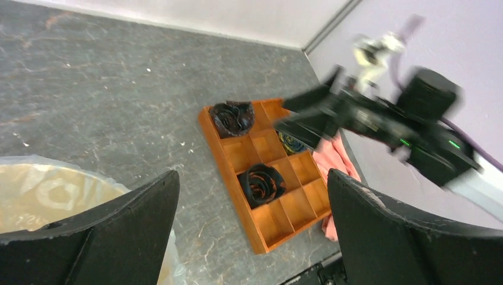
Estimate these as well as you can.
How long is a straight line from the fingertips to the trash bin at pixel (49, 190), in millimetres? 210
